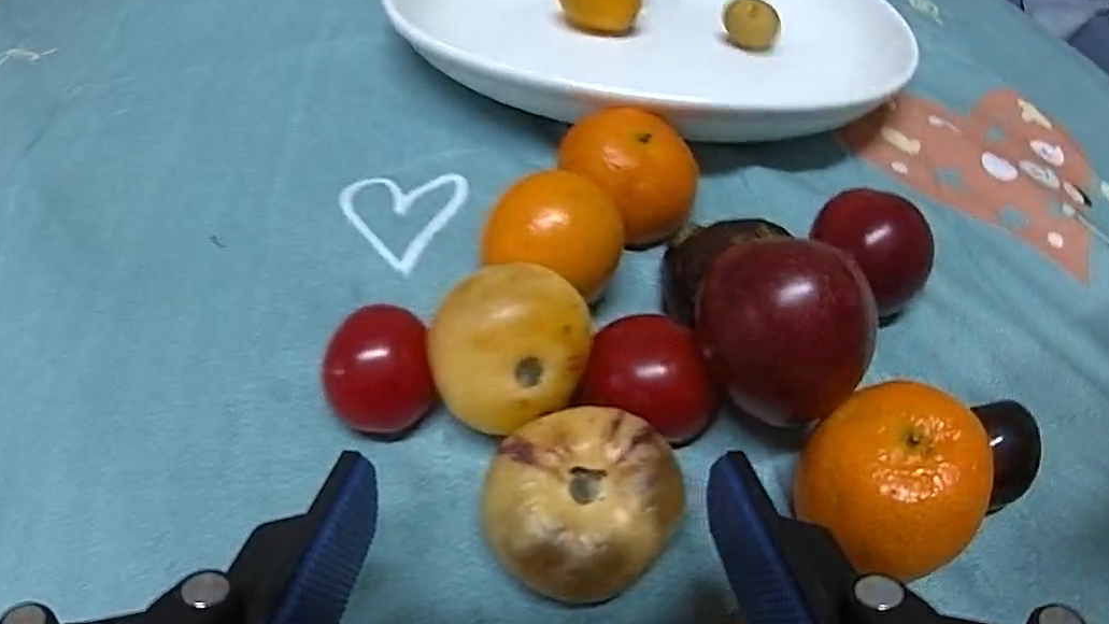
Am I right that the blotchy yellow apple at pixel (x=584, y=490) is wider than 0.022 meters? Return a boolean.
true
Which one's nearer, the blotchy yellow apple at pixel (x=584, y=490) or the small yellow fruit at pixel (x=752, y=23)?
Going with the blotchy yellow apple.
